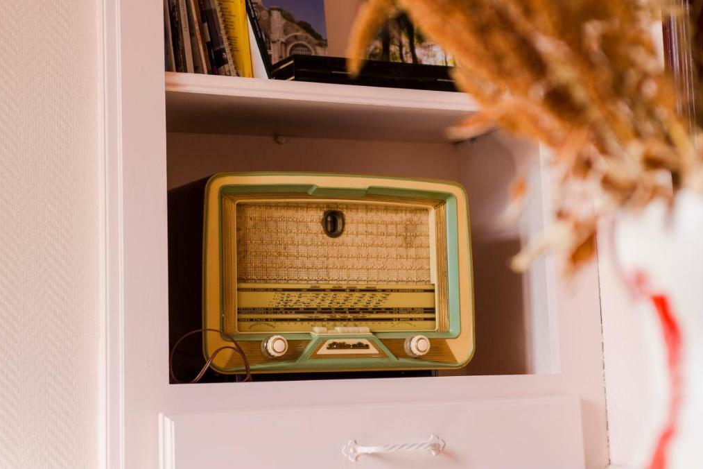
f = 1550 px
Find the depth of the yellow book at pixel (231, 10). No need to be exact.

8 feet

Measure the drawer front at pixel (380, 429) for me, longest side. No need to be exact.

2 feet

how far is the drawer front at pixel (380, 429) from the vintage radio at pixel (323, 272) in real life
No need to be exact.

1 foot

